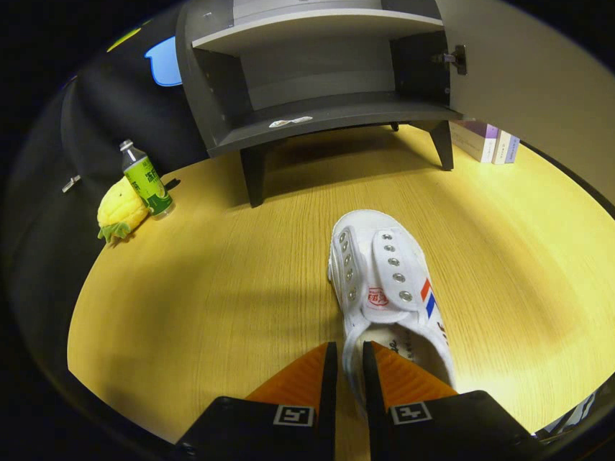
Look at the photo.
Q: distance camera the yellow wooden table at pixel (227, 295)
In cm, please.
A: About 23.7 centimeters.
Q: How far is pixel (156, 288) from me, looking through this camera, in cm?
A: Roughly 27.0 centimeters from the viewpoint.
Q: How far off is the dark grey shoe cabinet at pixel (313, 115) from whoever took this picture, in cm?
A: Around 27.3 centimeters.
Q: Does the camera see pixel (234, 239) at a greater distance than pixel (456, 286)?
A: Yep.
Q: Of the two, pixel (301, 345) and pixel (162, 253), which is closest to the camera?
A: Pretty sure it's pixel (301, 345).
